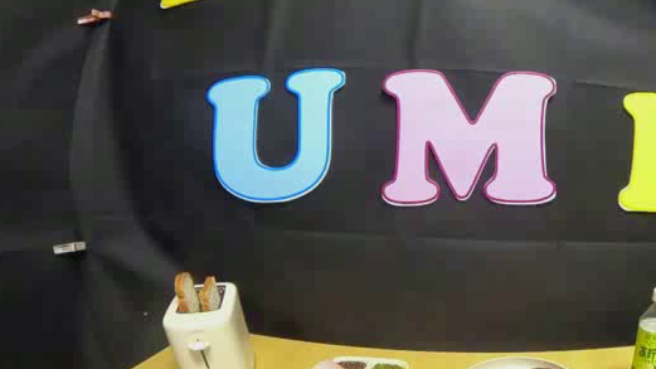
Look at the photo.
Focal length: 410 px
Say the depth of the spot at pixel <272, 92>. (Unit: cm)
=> ~87.8 cm
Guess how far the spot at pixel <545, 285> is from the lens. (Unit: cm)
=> ~72.8 cm
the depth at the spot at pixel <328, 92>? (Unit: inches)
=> ~33.2 in
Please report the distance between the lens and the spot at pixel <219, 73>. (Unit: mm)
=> ~917 mm
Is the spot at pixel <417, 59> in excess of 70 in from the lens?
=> no
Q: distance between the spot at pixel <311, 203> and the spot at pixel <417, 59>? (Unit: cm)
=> ~39.5 cm
